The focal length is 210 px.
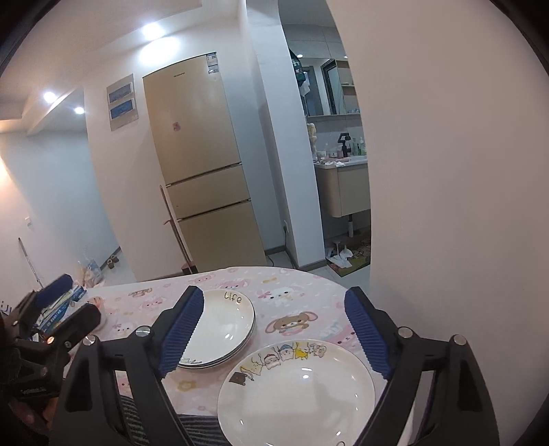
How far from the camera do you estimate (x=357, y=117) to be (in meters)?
1.746

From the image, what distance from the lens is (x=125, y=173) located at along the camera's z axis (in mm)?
1546

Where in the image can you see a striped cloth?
(137, 418)

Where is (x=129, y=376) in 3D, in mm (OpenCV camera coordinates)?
(-48, 49, 45)

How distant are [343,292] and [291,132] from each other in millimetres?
1212

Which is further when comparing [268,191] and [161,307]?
[268,191]

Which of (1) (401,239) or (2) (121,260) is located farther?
(2) (121,260)

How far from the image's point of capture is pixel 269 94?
3.961ft

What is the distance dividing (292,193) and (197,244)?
2.482 feet

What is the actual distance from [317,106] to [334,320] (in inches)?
74.34

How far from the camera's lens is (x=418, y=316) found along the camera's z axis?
36.1 cm

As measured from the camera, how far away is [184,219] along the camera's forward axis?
4.352 ft

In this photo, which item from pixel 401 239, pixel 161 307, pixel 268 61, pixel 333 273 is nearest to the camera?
pixel 401 239

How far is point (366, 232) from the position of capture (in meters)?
2.099

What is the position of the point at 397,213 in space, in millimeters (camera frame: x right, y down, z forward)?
(261, -36, 391)

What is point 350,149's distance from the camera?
181.3 centimetres

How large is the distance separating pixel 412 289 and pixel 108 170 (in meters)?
2.303

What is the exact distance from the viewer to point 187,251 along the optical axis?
1711 millimetres
